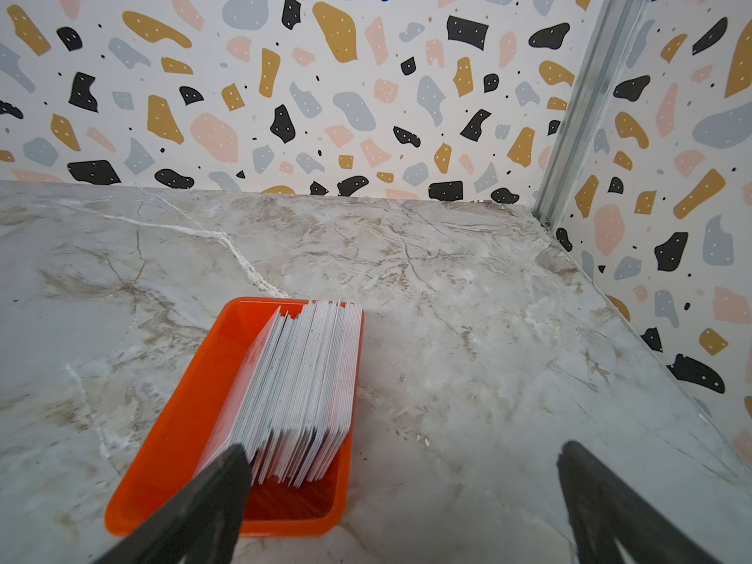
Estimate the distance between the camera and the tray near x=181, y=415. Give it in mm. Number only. 164
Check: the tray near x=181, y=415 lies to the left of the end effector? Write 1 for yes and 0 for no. 1
